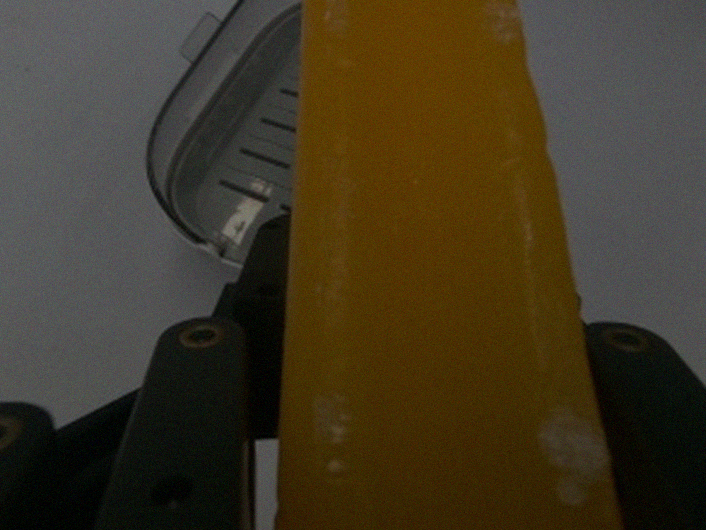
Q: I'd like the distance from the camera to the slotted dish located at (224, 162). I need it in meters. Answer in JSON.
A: {"result_m": 0.215}
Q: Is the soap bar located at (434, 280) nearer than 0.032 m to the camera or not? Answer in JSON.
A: {"result": false}
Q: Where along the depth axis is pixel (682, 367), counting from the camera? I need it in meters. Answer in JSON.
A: {"result_m": 0.072}
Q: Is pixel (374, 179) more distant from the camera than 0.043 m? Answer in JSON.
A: {"result": true}
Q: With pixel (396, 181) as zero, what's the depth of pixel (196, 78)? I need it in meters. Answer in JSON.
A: {"result_m": 0.115}
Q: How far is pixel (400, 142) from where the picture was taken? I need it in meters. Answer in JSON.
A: {"result_m": 0.082}
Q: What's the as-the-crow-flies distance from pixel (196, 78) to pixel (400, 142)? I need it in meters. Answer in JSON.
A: {"result_m": 0.140}
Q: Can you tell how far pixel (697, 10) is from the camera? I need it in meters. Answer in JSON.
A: {"result_m": 0.275}
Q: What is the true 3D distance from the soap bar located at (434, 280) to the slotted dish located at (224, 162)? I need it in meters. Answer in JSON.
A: {"result_m": 0.161}
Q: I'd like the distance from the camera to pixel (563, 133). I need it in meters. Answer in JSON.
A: {"result_m": 0.252}
